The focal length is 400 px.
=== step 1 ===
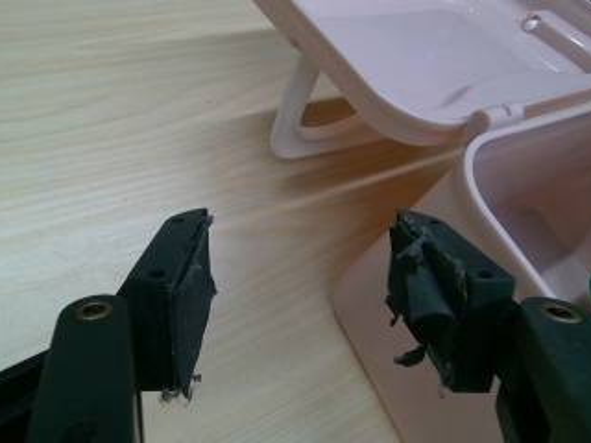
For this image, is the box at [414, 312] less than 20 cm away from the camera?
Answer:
yes
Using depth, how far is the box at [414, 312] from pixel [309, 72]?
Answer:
The straight-line distance between the box at [414, 312] and pixel [309, 72] is 14.7 cm.
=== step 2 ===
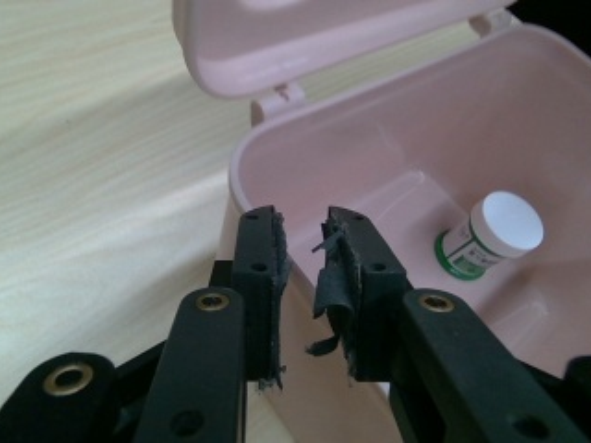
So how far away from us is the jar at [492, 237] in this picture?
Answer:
Measured from the camera, the jar at [492, 237] is 24.3 cm away.
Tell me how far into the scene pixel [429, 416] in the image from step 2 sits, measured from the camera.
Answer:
The distance from the camera to pixel [429, 416] in the image from step 2 is 6.8 cm.
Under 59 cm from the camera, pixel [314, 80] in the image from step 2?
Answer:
yes
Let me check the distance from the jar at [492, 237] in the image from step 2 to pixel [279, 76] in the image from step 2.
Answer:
As the crow flies, the jar at [492, 237] in the image from step 2 to pixel [279, 76] in the image from step 2 is 16.6 cm.
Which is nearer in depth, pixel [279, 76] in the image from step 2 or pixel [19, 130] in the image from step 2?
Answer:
The nearer to the camera, of pixel [279, 76] in the image from step 2 and pixel [19, 130] in the image from step 2, is pixel [279, 76] in the image from step 2.
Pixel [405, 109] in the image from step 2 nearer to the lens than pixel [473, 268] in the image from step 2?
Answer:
yes
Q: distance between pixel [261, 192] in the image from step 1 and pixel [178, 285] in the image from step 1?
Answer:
From pixel [261, 192] in the image from step 1 to pixel [178, 285] in the image from step 1 it is 18.8 cm.
